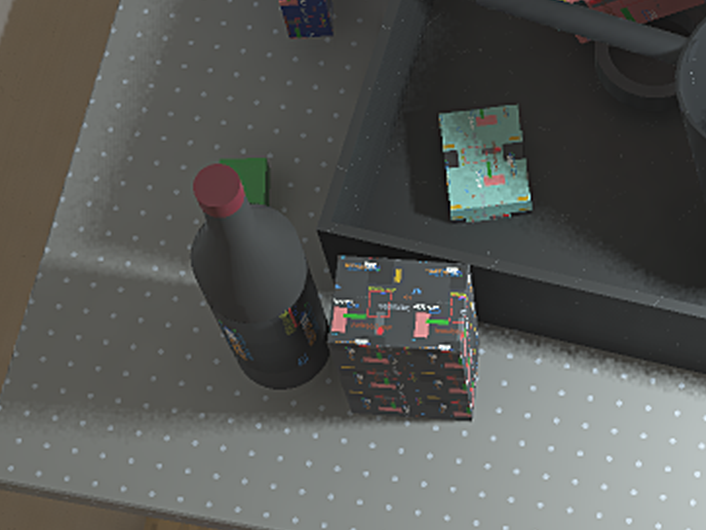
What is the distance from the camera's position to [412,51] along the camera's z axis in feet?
5.09

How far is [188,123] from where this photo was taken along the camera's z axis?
1.57m

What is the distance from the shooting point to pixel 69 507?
6.946 feet

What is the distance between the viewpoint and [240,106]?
1576 mm

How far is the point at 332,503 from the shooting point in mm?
1443

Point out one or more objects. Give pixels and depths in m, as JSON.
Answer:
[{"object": "bottle", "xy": [258, 283], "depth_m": 1.297}, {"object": "box", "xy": [484, 164], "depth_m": 1.499}]

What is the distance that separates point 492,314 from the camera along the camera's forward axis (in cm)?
146.0

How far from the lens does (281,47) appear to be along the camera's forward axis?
5.224 feet

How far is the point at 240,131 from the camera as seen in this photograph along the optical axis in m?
1.57
